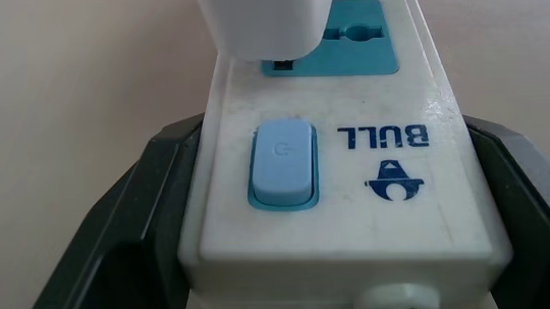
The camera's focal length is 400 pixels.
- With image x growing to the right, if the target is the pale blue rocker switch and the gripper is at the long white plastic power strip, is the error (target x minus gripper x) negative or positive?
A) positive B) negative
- B
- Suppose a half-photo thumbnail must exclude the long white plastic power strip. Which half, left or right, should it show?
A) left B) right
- A
